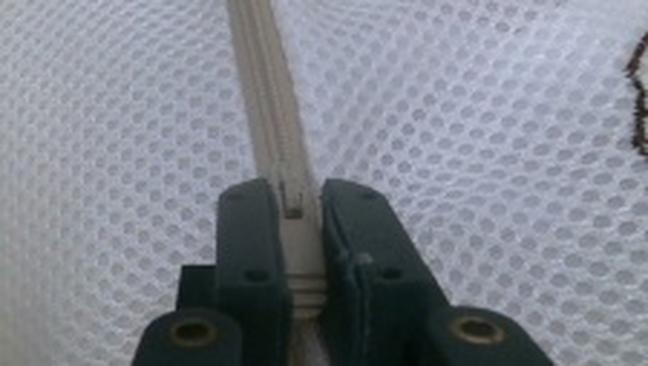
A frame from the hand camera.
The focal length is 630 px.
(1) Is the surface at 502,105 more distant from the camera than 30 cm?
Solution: No.
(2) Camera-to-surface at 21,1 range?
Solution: Around 15.9 cm.
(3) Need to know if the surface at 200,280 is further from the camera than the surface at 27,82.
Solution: No.
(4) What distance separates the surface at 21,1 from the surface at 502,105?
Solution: Around 12.4 cm.
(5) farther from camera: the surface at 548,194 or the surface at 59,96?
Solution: The surface at 59,96.
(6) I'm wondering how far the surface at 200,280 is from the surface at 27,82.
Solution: Around 9.5 cm.
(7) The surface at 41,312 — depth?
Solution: Around 12.7 cm.
